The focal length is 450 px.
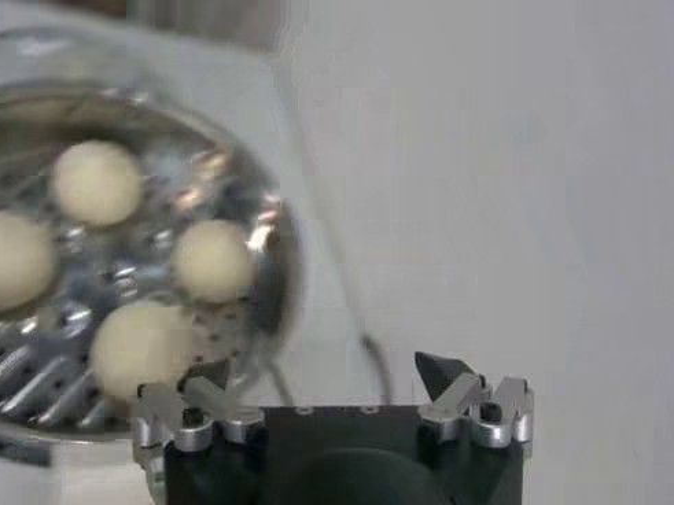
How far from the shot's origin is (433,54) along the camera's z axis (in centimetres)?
55.9

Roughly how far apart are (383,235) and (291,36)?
454mm

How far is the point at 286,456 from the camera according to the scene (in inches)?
5.43

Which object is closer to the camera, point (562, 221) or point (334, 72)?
point (562, 221)

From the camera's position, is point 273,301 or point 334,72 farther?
point 334,72

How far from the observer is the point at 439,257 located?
0.54 metres

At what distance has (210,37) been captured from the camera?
1.18 metres

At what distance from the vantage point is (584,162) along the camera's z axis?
40.2 centimetres

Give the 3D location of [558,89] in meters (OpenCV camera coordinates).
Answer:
(0.200, -0.148, 0.426)

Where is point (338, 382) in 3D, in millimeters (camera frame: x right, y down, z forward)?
(1, 168, 585)

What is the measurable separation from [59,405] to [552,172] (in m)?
0.45

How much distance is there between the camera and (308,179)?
0.77 meters

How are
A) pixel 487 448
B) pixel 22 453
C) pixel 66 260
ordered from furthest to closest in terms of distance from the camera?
pixel 66 260 > pixel 22 453 > pixel 487 448

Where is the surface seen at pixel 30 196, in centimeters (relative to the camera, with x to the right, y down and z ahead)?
(-26.8, -4.9, 37.5)

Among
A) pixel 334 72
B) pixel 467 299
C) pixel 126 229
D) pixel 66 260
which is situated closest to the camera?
pixel 66 260

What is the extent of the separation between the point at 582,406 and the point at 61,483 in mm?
409

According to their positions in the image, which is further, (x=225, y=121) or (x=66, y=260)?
(x=225, y=121)

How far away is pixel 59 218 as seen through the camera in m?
0.38

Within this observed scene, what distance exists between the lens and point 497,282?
478 millimetres

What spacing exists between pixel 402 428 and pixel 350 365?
46.4 cm

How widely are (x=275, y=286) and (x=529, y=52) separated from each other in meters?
0.33

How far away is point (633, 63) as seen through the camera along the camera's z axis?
36.7 centimetres

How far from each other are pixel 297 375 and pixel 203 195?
25.7 centimetres
